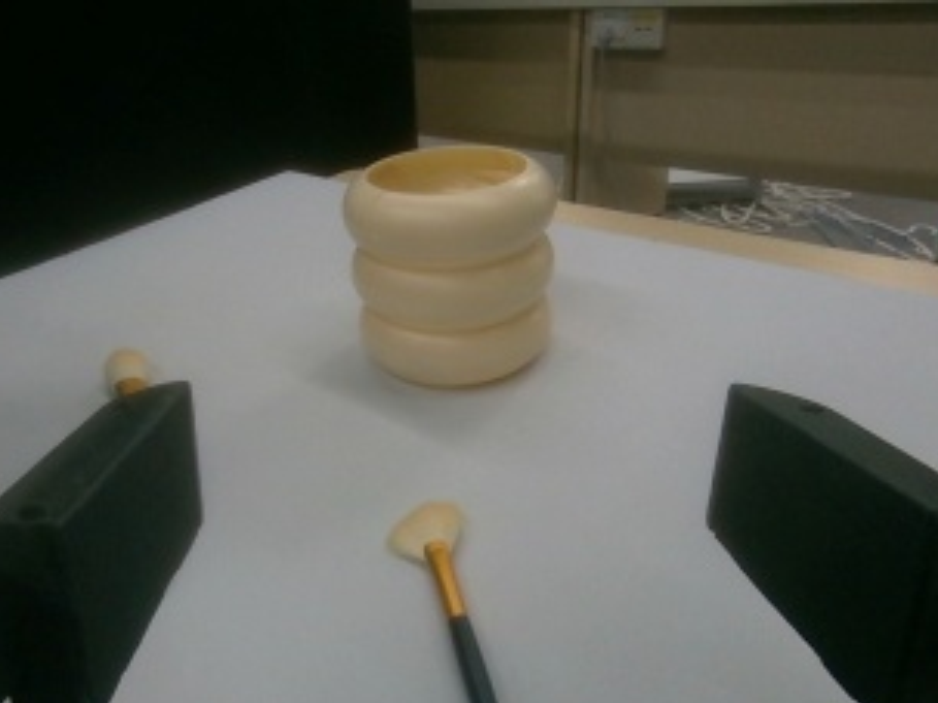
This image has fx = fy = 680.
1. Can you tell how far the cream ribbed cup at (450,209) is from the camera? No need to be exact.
0.29m.
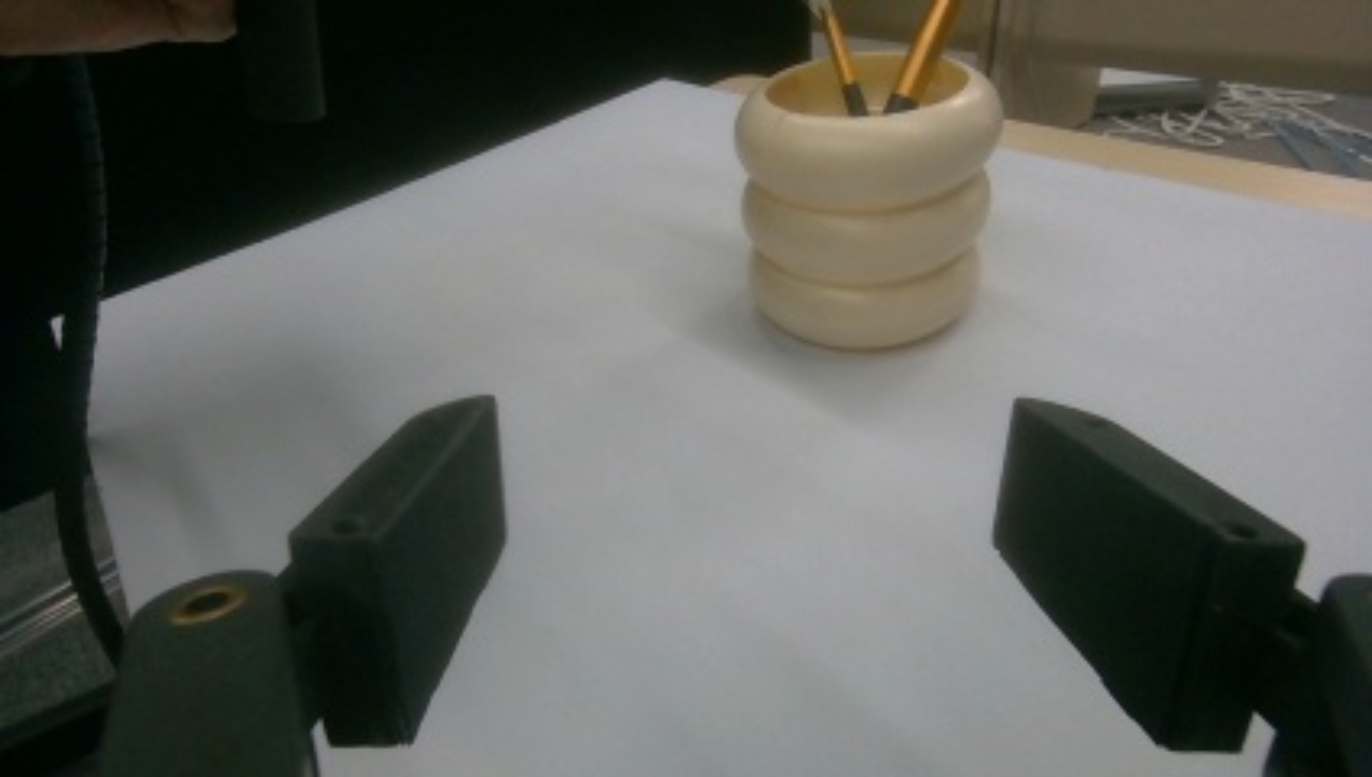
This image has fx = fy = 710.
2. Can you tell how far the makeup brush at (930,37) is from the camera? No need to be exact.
0.28m.
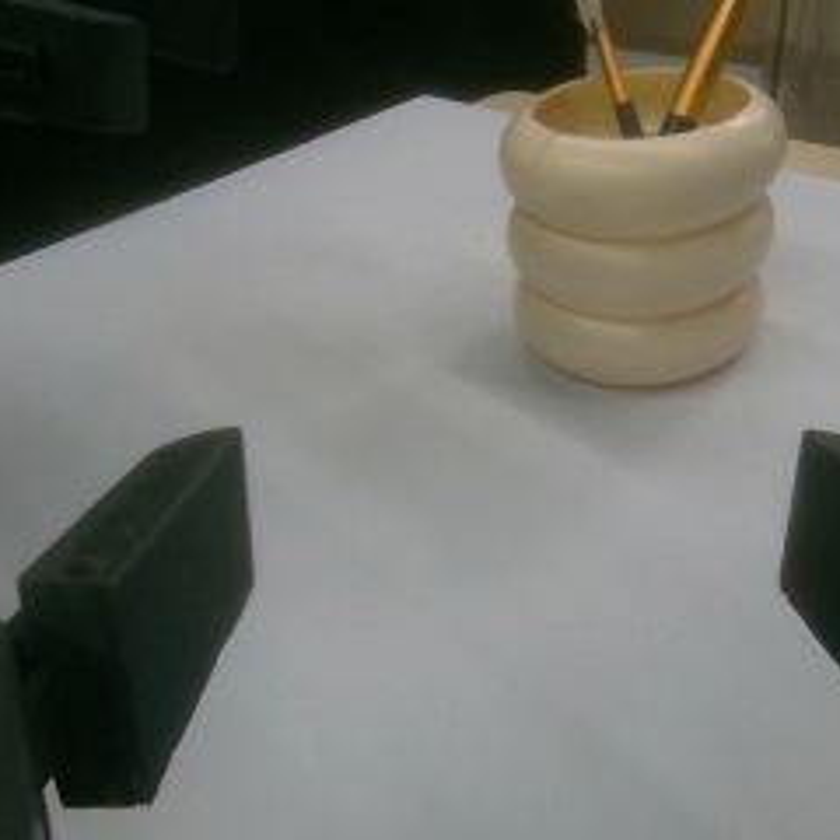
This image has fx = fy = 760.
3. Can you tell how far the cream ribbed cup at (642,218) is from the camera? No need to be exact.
0.25m.
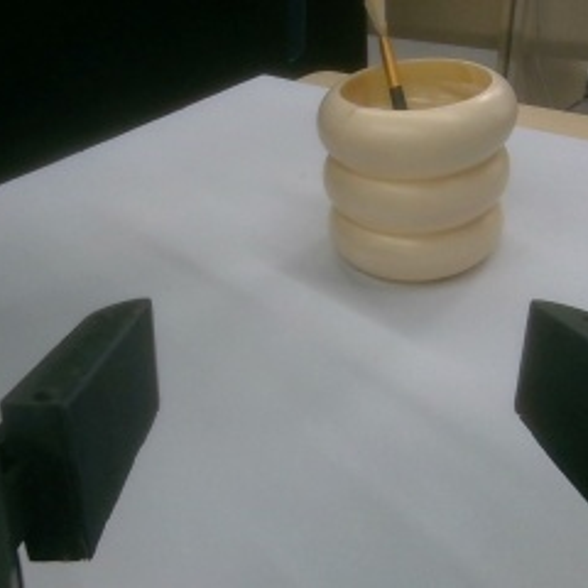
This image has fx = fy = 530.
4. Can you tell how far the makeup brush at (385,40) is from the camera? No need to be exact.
0.30m.
